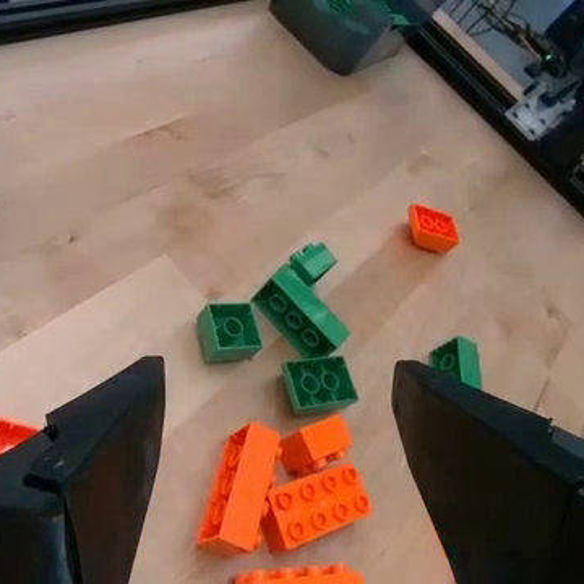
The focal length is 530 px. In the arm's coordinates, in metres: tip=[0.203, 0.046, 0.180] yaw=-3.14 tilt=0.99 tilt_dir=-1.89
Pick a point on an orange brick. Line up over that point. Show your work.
Orange brick: at (315, 446)
Spot straight below the gripper: (79, 527)
Offset right in the picture ≈ 0.120 m
Offset up in the picture ≈ 0.046 m
Picture right, in the arm's axes = (cos(yaw), sin(yaw)) = (cos(-3.14), sin(-3.14)) = (-1.000, -0.002)
Picture up, in the arm's axes = (-sin(yaw), cos(yaw)) = (0.002, -1.000)
Move = offset right × picture right + offset up × picture up = 0.120 × (-1.000, -0.002) + 0.046 × (0.002, -1.000) = (-0.120, -0.046) m
Target = tip + move = (0.203, 0.046) + (-0.120, -0.046) = (0.083, 0.000) m
Distance to move = √((-0.120)² + (-0.046)²) = 0.129 m
Lined up to begin with (within 0.02 m)? 0.129 ≥ 0.02, so no
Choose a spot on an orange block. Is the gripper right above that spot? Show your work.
Orange block: at (229, 532)
Spot straight below the gripper: (79, 527)
Offset right in the picture ≈ 0.067 m
Offset up in the picture ≈ -0.003 m
Picture right, in the arm's axes = (cos(yaw), sin(yaw)) = (cos(-3.14), sin(-3.14)) = (-1.000, -0.002)
Picture up, in the arm's axes = (-sin(yaw), cos(yaw)) = (0.002, -1.000)
Move = offset right × picture right + offset up × picture up = 0.067 × (-1.000, -0.002) + (-0.003) × (0.002, -1.000) = (-0.067, 0.003) m
Target = tip + move = (0.203, 0.046) + (-0.067, 0.003) = (0.136, 0.049) m
Distance to move = √((-0.067)² + 0.003²) = 0.067 m
Lined up (within 0.02 m)? 0.067 ≥ 0.02, so no
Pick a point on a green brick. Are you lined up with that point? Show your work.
Green brick: at (318, 383)
Spot straight below the gripper: (79, 527)
Offset right in the picture ≈ 0.134 m
Offset up in the picture ≈ 0.091 m
Picture right, in the arm's axes = (cos(yaw), sin(yaw)) = (cos(-3.14), sin(-3.14)) = (-1.000, -0.002)
Picture up, in the arm's axes = (-sin(yaw), cos(yaw)) = (0.002, -1.000)
Move = offset right × picture right + offset up × picture up = 0.134 × (-1.000, -0.002) + 0.091 × (0.002, -1.000) = (-0.134, -0.091) m
Target = tip + move = (0.203, 0.046) + (-0.134, -0.091) = (0.069, -0.045) m
Distance to move = √((-0.134)² + (-0.091)²) = 0.162 m
Lined up (within 0.02 m)? 0.162 ≥ 0.02, so no
